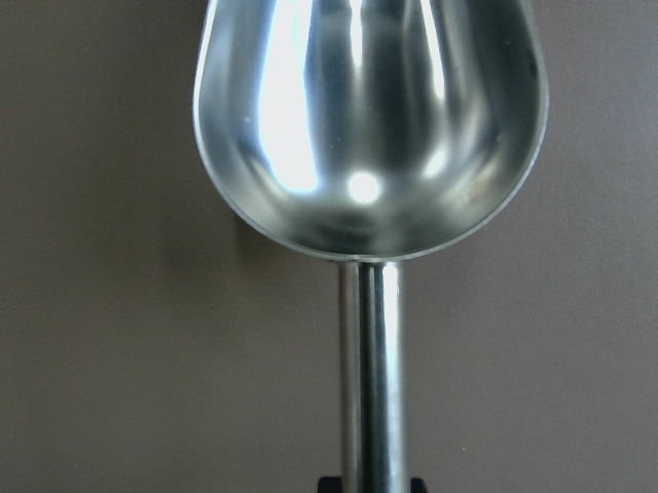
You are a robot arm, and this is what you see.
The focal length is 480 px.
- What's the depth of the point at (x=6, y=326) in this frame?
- about 20 cm
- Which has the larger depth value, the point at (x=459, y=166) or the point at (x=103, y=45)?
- the point at (x=103, y=45)
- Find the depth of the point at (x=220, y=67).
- about 13 cm
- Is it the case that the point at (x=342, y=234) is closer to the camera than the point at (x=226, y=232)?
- yes
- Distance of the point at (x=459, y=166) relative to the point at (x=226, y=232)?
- about 10 cm
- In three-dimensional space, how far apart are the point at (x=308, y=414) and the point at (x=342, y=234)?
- about 10 cm
